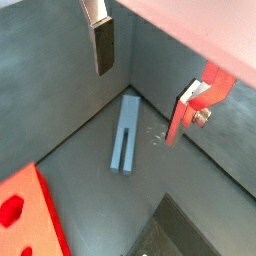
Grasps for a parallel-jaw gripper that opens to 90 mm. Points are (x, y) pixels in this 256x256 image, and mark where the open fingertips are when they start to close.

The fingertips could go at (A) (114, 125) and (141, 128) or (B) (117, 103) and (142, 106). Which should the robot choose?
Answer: A

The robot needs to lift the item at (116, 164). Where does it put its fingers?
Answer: [[113, 130], [140, 134]]

